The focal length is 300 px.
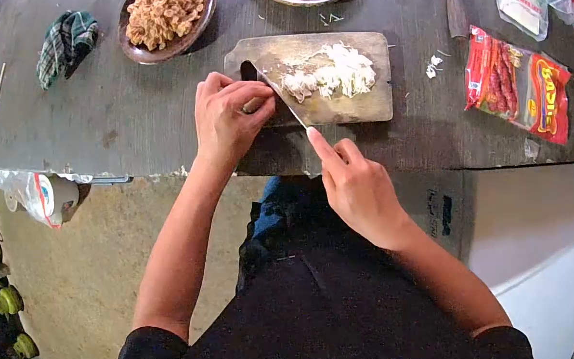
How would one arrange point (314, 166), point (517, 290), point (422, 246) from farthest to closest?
point (517, 290), point (314, 166), point (422, 246)

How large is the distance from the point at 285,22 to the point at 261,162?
21.5 centimetres

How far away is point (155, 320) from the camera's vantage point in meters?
0.318

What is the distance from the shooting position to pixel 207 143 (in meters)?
0.351

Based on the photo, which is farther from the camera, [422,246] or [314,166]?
[314,166]

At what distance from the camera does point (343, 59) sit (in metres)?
0.374

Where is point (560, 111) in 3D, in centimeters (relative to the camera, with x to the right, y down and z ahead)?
(50.5, -11.1, 35.9)

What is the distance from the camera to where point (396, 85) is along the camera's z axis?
40.3cm

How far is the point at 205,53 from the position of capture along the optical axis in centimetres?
41.8

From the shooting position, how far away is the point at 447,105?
395 mm

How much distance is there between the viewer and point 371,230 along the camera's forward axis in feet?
1.080

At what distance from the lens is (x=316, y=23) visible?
1.305ft

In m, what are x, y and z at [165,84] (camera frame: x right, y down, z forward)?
(-0.196, -0.145, 0.424)

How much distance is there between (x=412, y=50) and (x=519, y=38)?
23.8cm

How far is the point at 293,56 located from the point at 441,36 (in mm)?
242

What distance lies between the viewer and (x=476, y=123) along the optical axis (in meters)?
0.391

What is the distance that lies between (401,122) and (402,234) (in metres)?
0.175

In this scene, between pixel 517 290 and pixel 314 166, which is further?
pixel 517 290

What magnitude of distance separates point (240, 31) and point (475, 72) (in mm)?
375

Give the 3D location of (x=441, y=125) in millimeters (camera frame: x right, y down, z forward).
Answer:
(234, -79, 400)

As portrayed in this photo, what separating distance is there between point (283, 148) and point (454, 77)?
0.953 ft

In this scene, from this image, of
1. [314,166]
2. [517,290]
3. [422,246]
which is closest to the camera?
[422,246]
